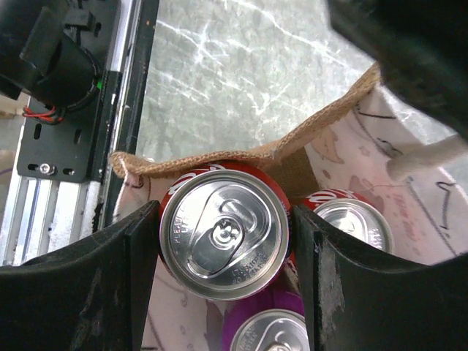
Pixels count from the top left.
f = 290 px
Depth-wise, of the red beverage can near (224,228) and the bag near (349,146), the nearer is the red beverage can.
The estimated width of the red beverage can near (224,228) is 5.5 cm.
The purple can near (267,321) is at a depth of 15.9 cm.
